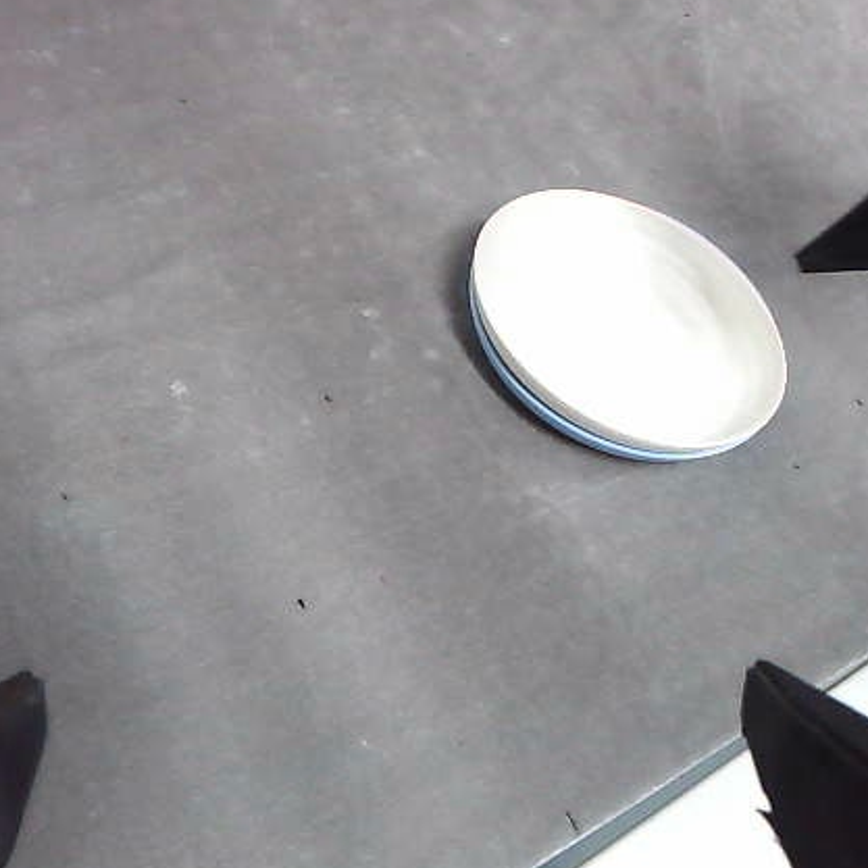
The 3D distance between the blue plate at pixel 592,442 and the white plate at pixel 627,319 comes to 10.8 cm.
To fit around the white plate at pixel 627,319, the fingers should spread 19.9 cm.
